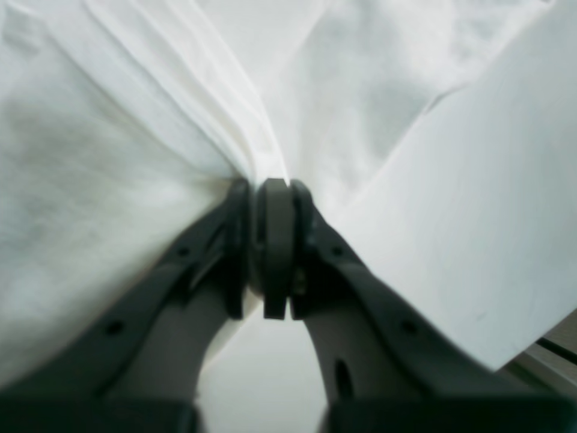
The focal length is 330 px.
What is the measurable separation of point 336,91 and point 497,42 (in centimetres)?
7.8

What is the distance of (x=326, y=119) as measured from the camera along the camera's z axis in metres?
0.16

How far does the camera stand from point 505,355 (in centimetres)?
17.7

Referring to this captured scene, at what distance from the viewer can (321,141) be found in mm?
163

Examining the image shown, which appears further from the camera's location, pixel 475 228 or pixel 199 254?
pixel 475 228

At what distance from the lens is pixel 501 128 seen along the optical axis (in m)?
0.17

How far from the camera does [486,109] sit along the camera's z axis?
0.17 metres

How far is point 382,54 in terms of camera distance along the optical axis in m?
0.16

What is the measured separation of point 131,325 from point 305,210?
55 millimetres

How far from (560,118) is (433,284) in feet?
0.33

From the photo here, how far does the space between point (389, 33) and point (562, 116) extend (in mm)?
94

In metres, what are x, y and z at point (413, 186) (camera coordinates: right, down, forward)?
(0.062, -0.015, 0.168)

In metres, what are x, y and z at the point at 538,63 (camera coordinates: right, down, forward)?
(0.119, -0.073, 0.163)

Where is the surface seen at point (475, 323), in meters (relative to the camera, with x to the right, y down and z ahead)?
(0.096, 0.055, 0.174)

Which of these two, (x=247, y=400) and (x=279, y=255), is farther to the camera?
(x=247, y=400)

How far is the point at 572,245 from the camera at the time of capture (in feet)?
0.57

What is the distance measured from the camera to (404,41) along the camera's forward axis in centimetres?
15.7

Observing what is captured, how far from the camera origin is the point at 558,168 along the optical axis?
170 mm

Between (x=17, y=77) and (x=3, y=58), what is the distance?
0.02 meters

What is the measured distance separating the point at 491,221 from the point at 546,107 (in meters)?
0.06

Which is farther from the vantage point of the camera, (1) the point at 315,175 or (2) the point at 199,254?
(1) the point at 315,175
